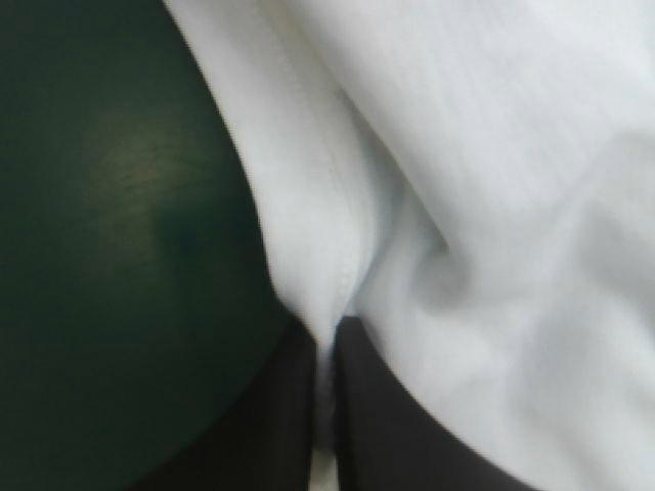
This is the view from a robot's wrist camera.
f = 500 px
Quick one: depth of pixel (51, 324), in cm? I'd say 13.4 centimetres.
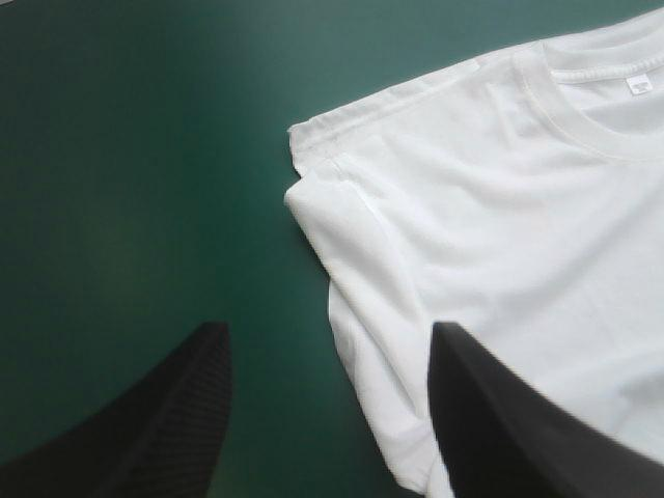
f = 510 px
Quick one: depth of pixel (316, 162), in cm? I'd say 40.0 centimetres.
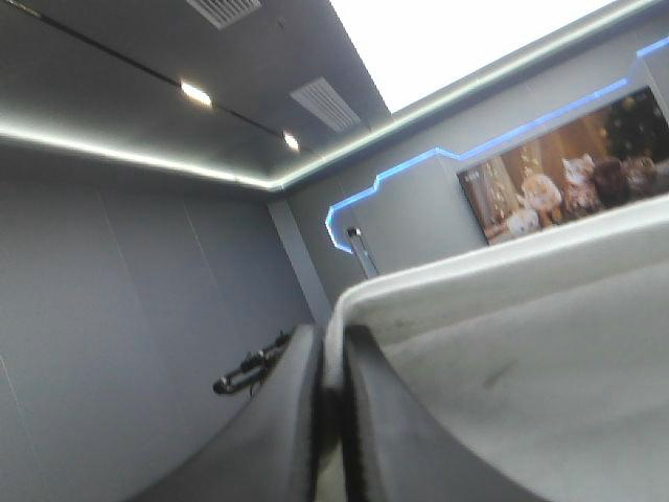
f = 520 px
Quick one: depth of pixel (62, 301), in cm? I'd say 225.2 centimetres.
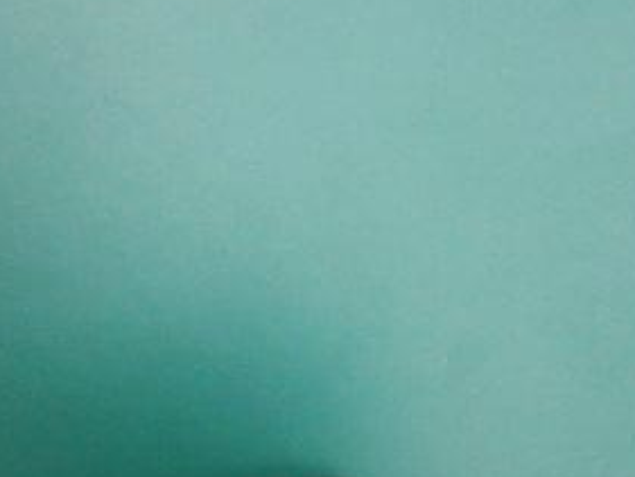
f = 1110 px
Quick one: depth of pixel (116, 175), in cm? I'd say 11.4 centimetres.
